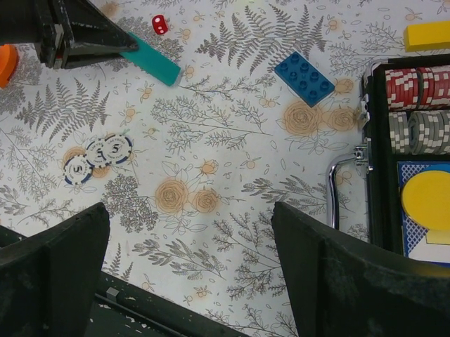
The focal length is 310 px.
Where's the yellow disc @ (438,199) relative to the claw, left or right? Right, I think.
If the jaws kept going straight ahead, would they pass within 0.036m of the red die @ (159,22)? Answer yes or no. No
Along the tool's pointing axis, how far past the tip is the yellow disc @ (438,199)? Roughly 6.0cm ahead of the tips.
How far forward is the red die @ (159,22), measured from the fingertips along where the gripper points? 33.0cm ahead.
